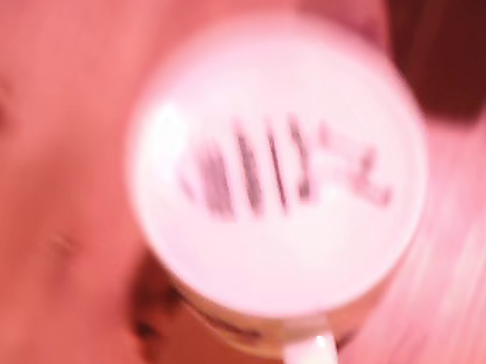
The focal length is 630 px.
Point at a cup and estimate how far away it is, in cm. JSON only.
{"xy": [277, 165], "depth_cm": 15.5}
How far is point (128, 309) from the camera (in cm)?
22.8
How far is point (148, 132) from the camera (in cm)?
15.6
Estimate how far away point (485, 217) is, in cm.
23.7
